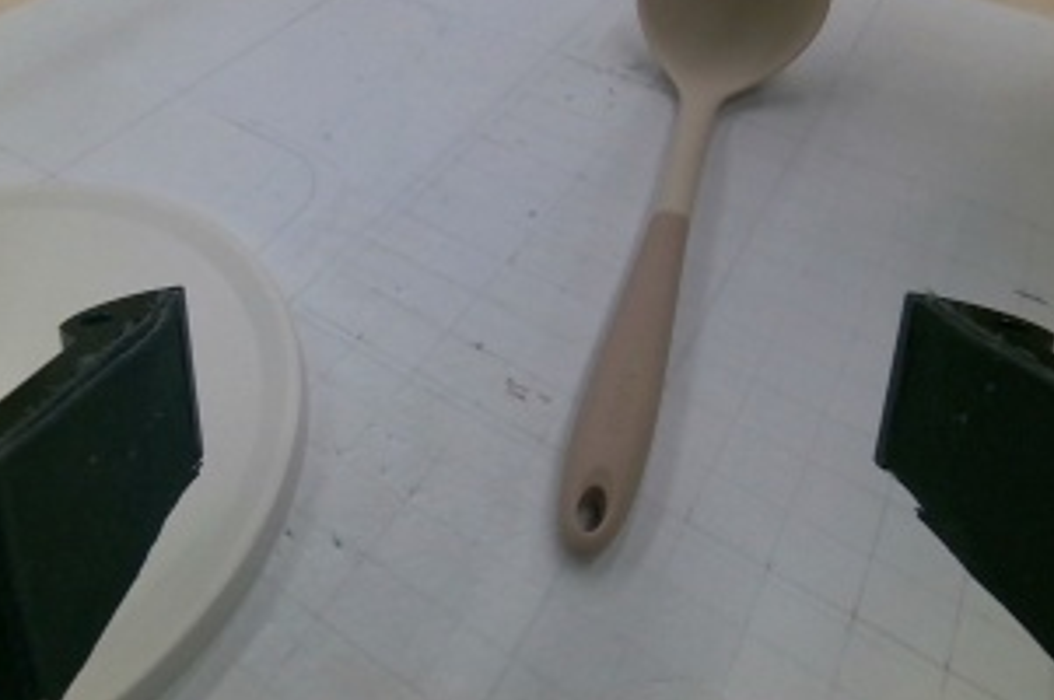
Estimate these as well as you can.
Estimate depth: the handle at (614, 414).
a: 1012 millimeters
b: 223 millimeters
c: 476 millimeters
b
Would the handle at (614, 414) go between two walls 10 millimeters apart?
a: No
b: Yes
a
